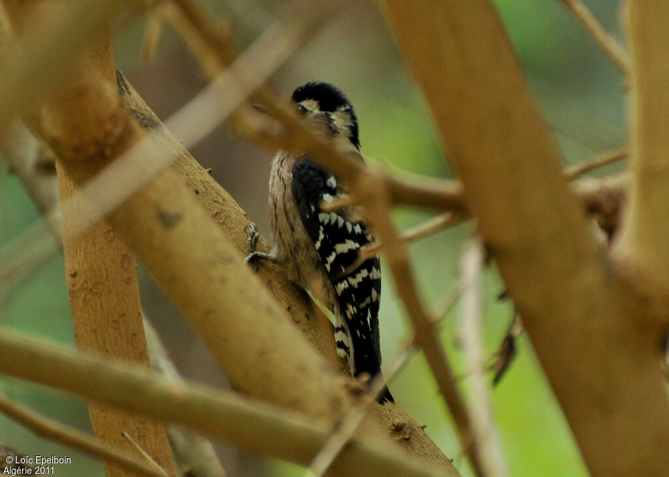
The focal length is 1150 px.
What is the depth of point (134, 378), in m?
0.231
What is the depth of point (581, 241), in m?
0.234
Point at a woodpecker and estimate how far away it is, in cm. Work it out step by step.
Position in the image: (326, 231)
Opposite edges: (300, 87), (383, 402)
Size in the image = √((383 − 300)² + (402 − 87)²) = 326 px
Actual size ≈ 13.0 cm
Depth = focal length × actual size ÷ size in the image = 1150 × 13.0 ÷ 326 = 45.9 cm
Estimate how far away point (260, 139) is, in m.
0.220
